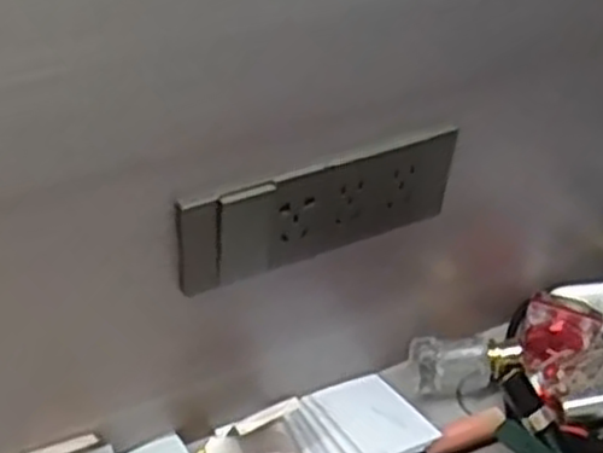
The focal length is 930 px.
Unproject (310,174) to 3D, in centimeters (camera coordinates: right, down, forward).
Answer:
(0.5, -3.1, 57.5)

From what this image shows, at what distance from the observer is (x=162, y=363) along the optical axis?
0.685 meters

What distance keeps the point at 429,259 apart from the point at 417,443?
0.177m

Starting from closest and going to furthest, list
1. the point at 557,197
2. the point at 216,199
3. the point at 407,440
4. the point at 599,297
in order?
1. the point at 216,199
2. the point at 407,440
3. the point at 599,297
4. the point at 557,197

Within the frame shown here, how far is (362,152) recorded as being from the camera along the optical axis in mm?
578

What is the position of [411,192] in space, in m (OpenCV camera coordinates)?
(0.075, -0.022, 0.639)

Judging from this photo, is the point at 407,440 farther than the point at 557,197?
No

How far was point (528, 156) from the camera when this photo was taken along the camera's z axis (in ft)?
2.808

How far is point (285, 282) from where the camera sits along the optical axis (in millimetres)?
743

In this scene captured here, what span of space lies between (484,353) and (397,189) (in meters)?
0.193

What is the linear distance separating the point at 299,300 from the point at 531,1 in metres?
0.291

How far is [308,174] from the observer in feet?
1.884

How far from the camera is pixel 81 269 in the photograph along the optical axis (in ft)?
1.891

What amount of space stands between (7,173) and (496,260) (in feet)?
1.465

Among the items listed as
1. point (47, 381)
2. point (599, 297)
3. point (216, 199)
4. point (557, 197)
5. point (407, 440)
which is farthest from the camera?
point (557, 197)

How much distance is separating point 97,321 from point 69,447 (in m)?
0.088

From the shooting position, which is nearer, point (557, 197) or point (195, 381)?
point (195, 381)

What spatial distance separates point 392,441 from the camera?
68.3 centimetres

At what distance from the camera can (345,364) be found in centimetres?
76.4

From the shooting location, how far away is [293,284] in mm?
747

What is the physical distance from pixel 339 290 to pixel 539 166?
0.768 feet

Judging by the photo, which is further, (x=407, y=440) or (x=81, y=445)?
(x=407, y=440)

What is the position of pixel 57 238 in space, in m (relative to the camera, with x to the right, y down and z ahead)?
(-0.148, 0.008, 0.559)
